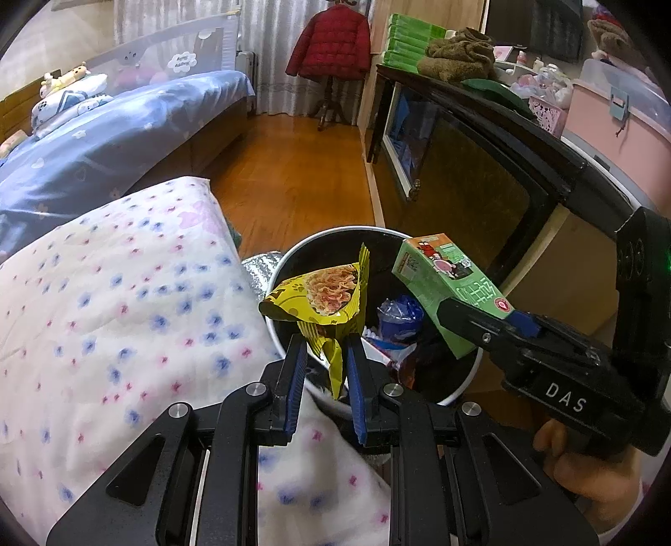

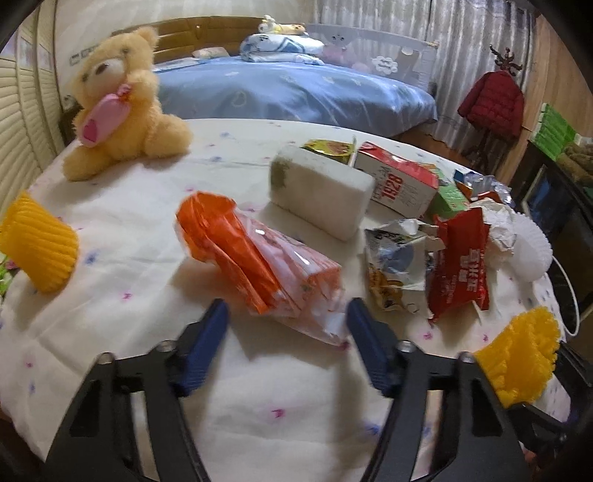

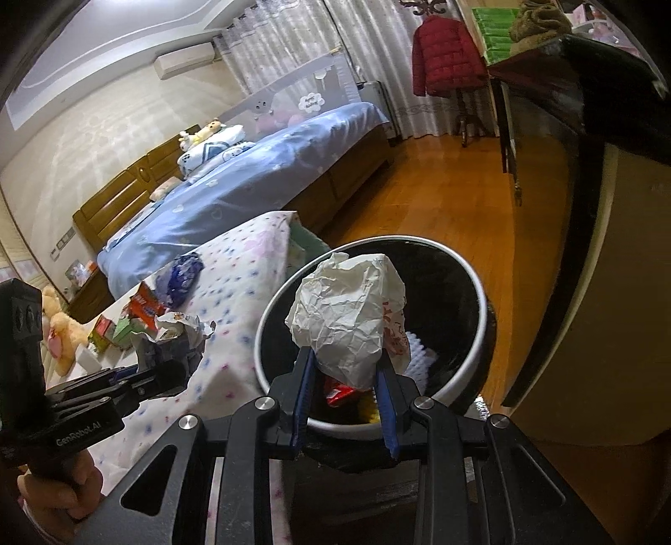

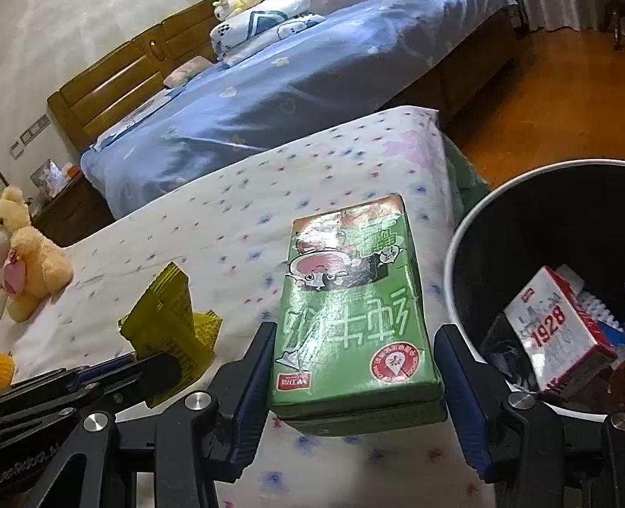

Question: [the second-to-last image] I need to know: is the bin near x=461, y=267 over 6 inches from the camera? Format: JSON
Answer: {"estimate": true}

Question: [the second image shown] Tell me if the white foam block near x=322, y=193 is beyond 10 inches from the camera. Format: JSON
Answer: {"estimate": false}

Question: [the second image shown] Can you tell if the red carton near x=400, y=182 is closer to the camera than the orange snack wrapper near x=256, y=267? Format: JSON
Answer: {"estimate": false}

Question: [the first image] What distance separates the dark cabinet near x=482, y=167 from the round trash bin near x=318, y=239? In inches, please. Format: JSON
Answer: {"estimate_in": 10.5}

